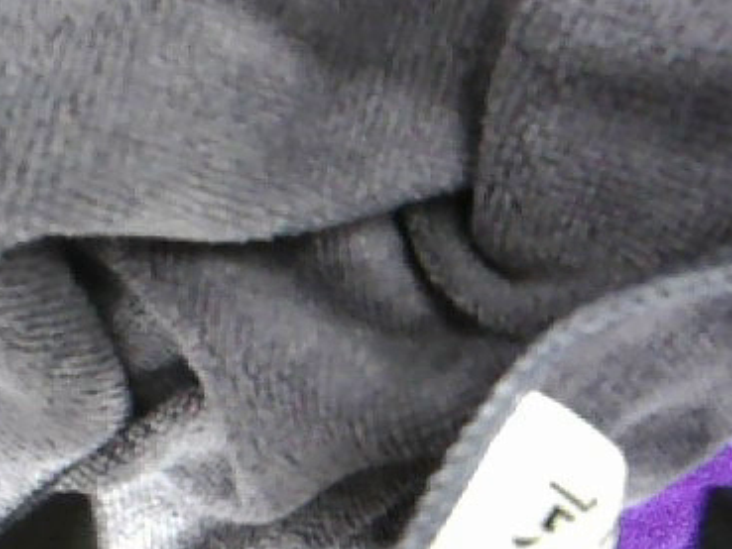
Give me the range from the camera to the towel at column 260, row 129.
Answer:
Its depth is about 10.5 cm.
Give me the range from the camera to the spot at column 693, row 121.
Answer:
Its depth is about 9.3 cm.
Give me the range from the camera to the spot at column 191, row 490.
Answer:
Its depth is about 14.1 cm.
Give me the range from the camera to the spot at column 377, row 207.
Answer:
Its depth is about 11.0 cm.
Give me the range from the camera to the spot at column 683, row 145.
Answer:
Its depth is about 9.4 cm.
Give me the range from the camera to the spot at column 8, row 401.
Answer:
Its depth is about 12.8 cm.
